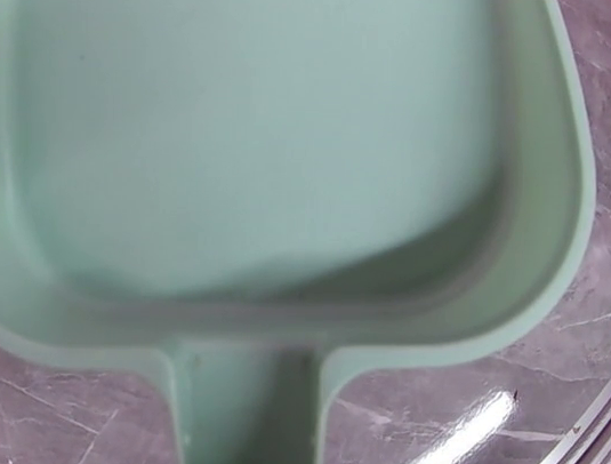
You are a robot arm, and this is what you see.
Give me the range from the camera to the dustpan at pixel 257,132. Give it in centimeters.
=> 11.3 cm.
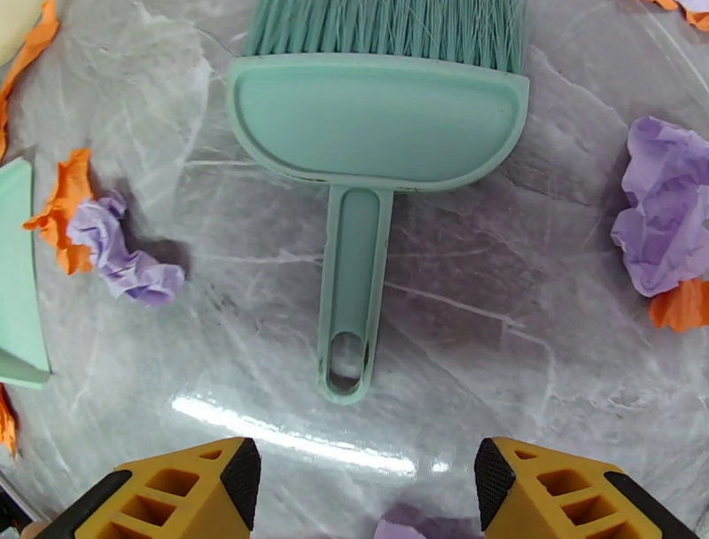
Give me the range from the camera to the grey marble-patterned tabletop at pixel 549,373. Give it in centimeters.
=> 13.5 cm.
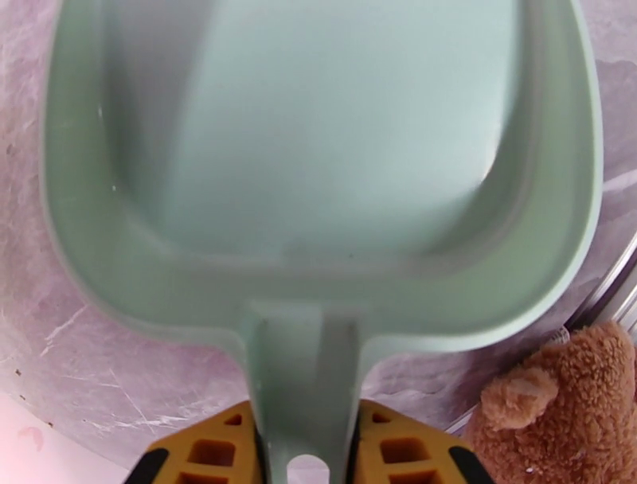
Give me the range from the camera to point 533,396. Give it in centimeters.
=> 9.7 cm.
